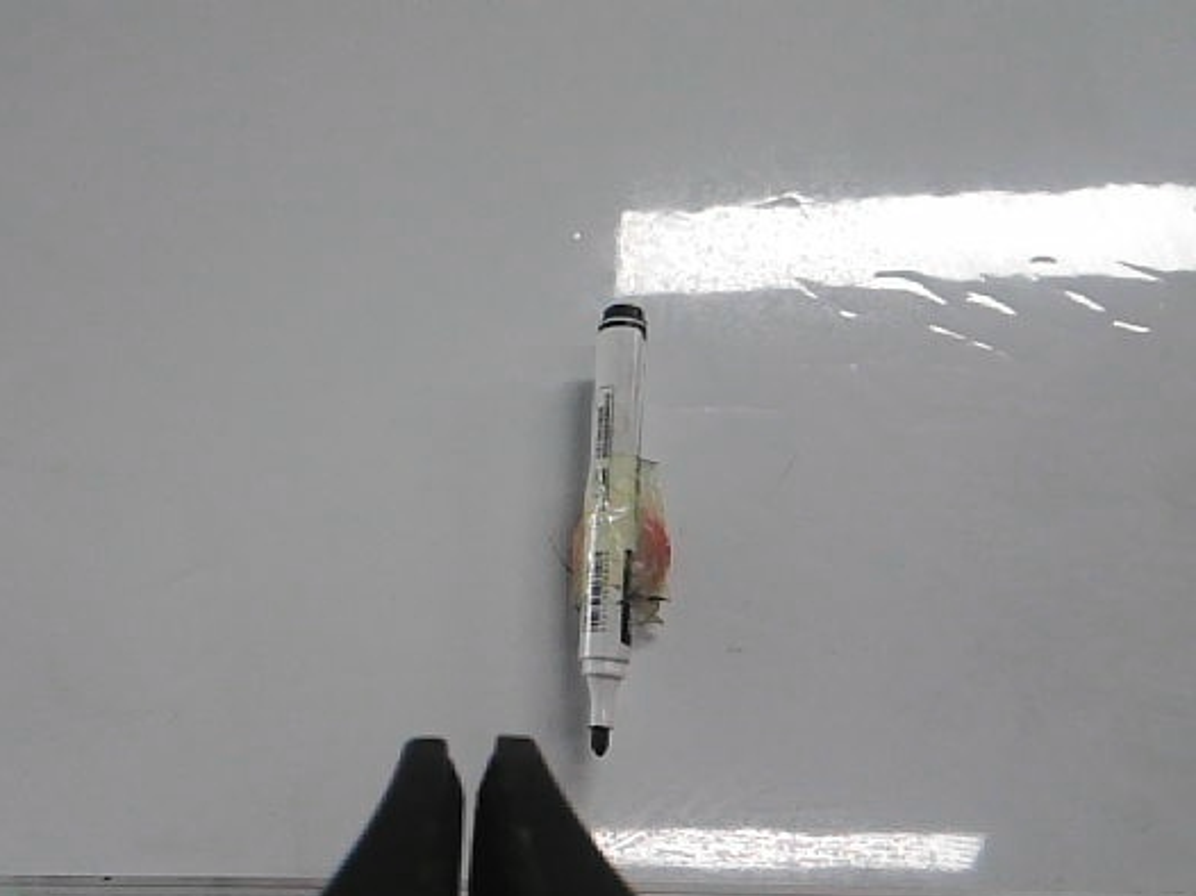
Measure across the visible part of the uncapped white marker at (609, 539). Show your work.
True size ≈ 13.8 cm
Edge pixels: (599, 754), (622, 304)
Apparent size = √((622 - 599)² + (754 - 304)²) = 451 px
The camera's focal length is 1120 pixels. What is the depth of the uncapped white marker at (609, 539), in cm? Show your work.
Distance = focal length · true size / apparent size = 1120 · 13.8 / 451 = 34.3 cm
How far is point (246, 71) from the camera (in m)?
0.426
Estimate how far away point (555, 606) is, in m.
0.345
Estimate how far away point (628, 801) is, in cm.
32.5
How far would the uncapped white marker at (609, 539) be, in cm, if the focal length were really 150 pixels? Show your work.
Distance = focal length · true size / apparent size = 150 · 13.8 / 451 = 4.6 cm
